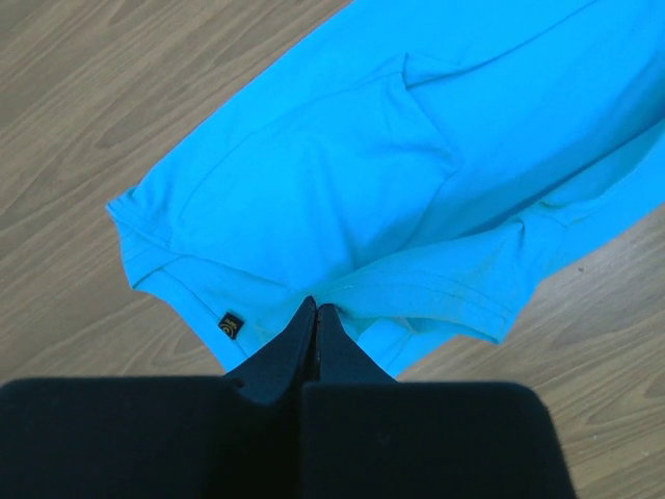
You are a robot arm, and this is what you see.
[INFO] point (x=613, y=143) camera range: 10.8 in
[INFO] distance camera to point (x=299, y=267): 12.0 in
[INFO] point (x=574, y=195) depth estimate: 10.5 in
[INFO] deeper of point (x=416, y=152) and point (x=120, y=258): point (x=120, y=258)
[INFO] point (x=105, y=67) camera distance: 12.1 in
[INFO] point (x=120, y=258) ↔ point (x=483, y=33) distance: 12.6 in
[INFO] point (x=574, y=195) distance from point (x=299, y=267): 7.7 in
